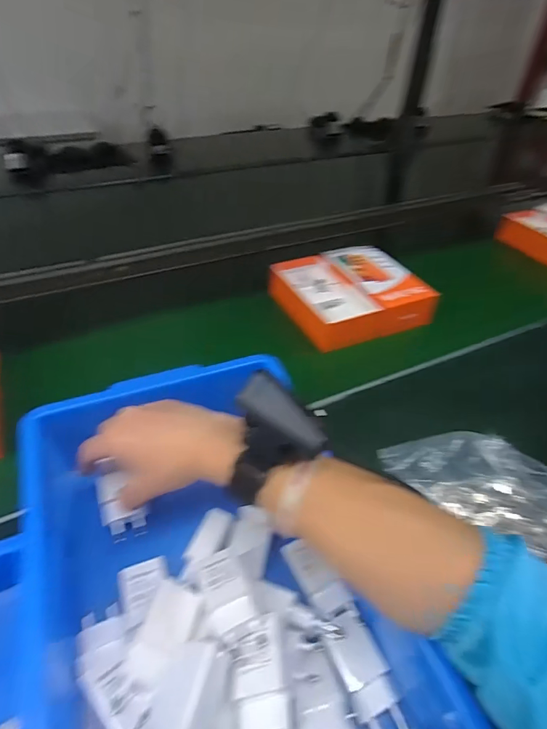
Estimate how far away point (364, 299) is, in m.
0.657
